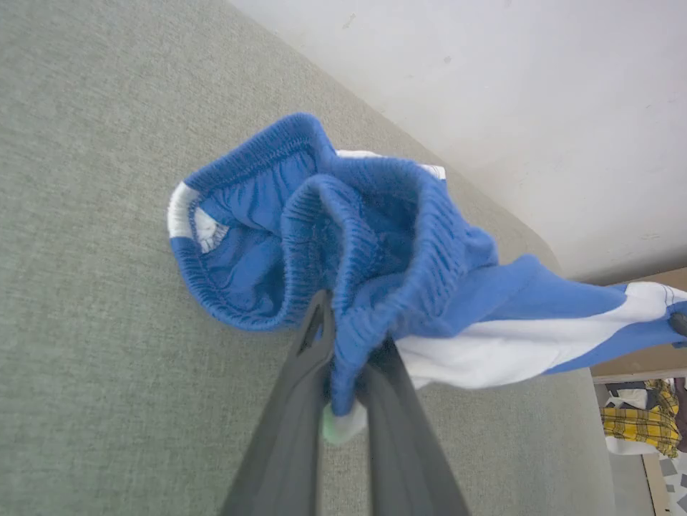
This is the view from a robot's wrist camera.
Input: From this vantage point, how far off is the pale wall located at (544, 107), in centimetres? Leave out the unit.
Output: 49.4
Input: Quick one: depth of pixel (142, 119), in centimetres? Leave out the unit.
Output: 17.8
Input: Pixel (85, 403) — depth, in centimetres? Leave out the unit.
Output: 12.7
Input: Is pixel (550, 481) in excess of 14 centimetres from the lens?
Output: Yes.
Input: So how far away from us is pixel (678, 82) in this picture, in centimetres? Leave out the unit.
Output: 43.9
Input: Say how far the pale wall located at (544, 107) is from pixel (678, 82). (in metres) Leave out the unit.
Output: 0.173
